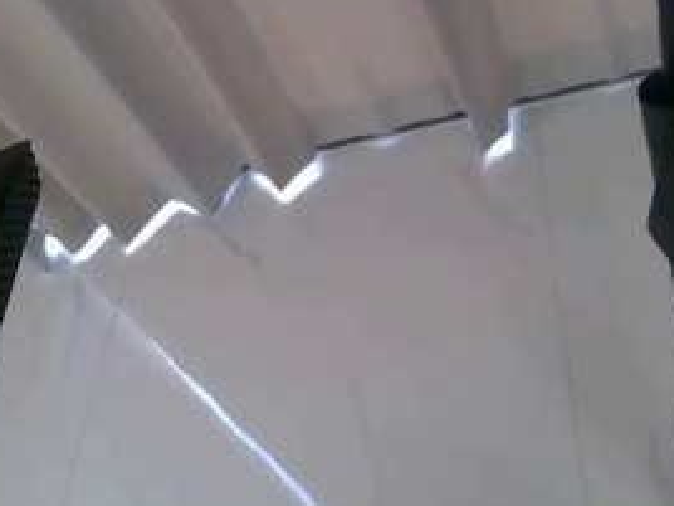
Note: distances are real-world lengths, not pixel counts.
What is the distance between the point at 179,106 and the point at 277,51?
203mm

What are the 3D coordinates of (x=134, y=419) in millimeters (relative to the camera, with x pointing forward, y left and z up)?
(1351, 337, -273)

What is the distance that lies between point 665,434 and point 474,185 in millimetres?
501

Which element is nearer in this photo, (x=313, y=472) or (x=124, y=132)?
(x=313, y=472)

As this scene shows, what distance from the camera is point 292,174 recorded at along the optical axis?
1.53m

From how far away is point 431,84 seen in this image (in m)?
1.41

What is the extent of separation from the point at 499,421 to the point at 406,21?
2.061ft

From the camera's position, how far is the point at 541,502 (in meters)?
1.05

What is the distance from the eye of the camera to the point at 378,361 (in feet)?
4.11

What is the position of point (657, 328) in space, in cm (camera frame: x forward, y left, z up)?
(112.8, -42.3, -9.8)

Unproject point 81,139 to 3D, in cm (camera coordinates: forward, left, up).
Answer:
(146.7, 47.3, 20.9)

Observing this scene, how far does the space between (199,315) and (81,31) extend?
521 millimetres

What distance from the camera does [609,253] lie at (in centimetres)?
122.0

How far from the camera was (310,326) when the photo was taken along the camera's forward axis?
4.378ft

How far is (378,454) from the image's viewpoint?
3.830 ft

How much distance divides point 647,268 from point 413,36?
1.657 feet

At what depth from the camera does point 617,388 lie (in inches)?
43.45

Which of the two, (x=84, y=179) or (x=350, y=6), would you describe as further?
(x=84, y=179)

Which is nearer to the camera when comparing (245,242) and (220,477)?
(220,477)

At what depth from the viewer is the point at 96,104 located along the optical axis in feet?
4.60

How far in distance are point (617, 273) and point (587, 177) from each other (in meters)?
0.18
